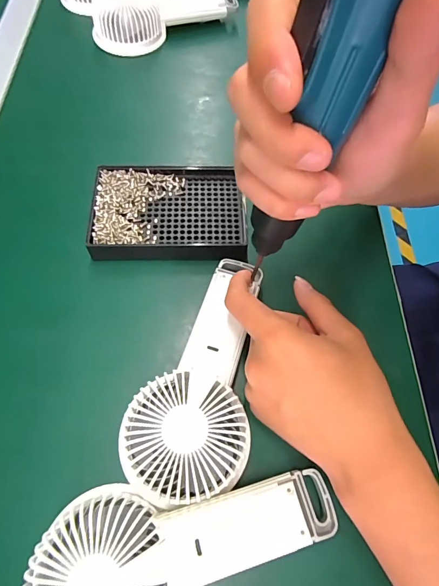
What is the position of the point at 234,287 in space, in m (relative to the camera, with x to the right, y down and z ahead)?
(0.010, -0.004, 0.240)

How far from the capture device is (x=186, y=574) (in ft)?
0.637

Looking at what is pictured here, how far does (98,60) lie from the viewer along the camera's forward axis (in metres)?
0.418

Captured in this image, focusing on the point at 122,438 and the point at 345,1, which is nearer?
the point at 345,1

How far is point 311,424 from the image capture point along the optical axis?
20.3 cm

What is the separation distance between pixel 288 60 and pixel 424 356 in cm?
31.5

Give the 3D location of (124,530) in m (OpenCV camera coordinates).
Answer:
(-0.055, 0.137, 0.202)

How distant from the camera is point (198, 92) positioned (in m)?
0.406

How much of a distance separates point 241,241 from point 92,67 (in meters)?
0.287

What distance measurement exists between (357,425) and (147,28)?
476 mm

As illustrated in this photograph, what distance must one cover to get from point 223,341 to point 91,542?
5.58 inches

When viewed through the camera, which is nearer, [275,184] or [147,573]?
[275,184]

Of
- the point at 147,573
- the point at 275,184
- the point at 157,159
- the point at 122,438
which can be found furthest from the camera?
the point at 157,159

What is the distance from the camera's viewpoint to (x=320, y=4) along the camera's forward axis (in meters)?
0.114

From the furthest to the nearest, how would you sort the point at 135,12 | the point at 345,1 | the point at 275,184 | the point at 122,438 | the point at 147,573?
the point at 135,12
the point at 122,438
the point at 147,573
the point at 275,184
the point at 345,1

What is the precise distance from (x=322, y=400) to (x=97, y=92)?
1.286 ft

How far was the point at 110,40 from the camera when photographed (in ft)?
1.384

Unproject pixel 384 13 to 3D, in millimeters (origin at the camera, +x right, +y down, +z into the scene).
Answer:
(54, -92, 115)

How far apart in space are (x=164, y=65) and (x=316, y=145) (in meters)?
0.360

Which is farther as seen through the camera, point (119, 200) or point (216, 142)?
point (216, 142)

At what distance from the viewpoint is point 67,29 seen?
43.4cm

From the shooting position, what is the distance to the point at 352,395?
20.1 centimetres

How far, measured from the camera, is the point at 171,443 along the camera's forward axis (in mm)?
213
